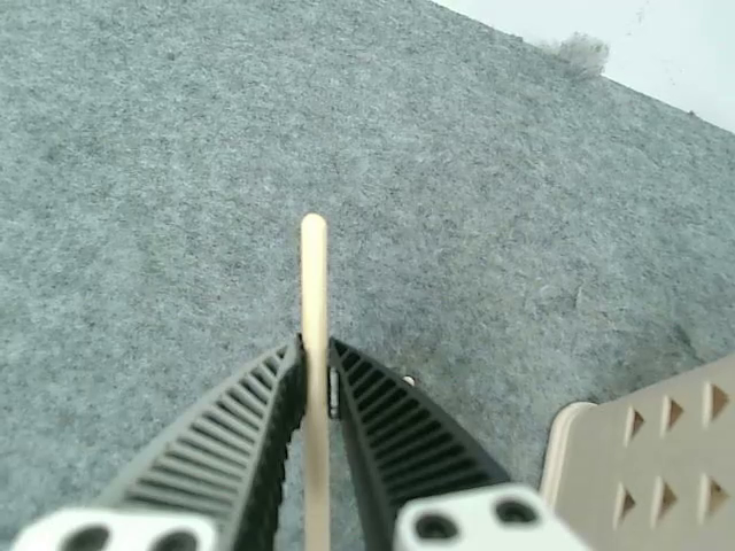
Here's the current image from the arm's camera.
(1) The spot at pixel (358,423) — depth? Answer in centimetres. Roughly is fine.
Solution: ~10 cm
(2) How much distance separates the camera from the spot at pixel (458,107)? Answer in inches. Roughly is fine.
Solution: ~11 in
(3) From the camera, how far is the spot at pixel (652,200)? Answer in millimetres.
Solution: ~282 mm
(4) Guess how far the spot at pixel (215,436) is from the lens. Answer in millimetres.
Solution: ~91 mm
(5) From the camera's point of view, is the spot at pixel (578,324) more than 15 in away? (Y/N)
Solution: N
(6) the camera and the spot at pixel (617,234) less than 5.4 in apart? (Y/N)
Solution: N
